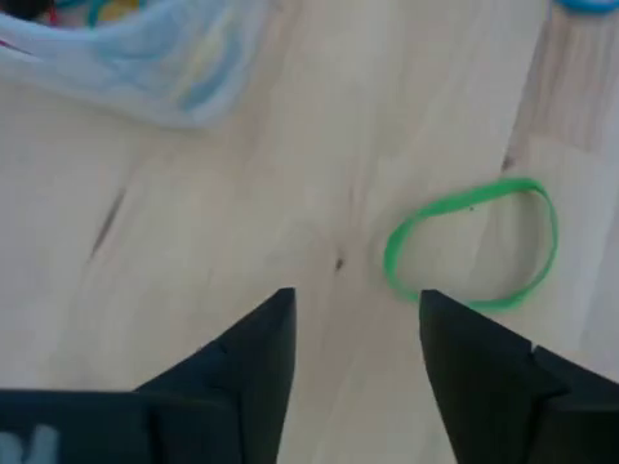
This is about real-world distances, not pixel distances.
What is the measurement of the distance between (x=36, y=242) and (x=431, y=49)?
6.62 inches

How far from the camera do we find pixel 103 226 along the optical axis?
0.16 meters

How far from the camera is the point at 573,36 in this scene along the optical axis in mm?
166

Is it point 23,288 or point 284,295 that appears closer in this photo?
point 284,295

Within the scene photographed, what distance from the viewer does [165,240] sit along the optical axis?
156 mm

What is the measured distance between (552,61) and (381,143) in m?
0.08

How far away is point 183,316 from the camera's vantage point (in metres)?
0.15

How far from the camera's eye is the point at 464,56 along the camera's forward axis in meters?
0.16

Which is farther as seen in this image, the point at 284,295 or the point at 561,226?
the point at 561,226

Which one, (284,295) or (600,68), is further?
(600,68)

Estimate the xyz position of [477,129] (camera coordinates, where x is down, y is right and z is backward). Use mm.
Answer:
(-40, 65, -162)

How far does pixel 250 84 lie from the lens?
161 mm

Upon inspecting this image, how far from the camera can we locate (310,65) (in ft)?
0.53

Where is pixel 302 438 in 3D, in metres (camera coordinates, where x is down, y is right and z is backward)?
(0.076, -0.003, -0.151)

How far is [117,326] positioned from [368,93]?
0.13 meters

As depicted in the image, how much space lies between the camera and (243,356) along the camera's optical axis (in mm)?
68

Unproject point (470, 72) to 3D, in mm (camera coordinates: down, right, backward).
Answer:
(-62, 63, -163)

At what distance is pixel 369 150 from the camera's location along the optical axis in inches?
6.31

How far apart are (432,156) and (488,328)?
0.09 metres

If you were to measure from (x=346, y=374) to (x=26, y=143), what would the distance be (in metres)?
0.15

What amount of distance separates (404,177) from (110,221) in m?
0.11
